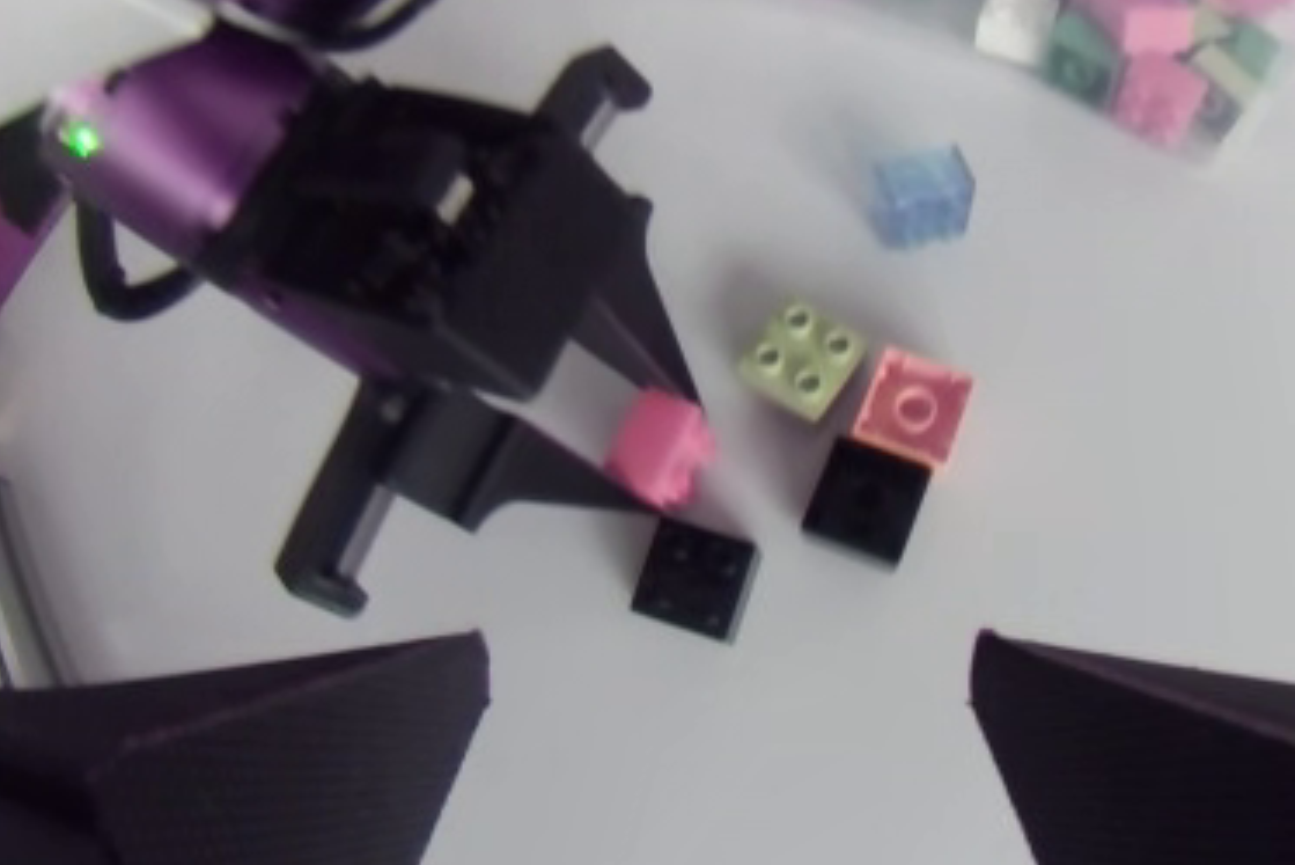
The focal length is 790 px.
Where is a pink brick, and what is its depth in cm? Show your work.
Location: (668, 442)
Edges: (635, 496), (689, 403)
Size in pixels = √((689 - 635)² + (496 - 403)²) = 108 px
Real size ≈ 3.3 cm
Depth = focal length × real size / size in pixels = 790 × 3.3 / 108 = 24.1 cm
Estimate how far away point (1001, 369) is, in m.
0.26
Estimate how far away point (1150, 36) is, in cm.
23.0
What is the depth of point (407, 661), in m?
0.08
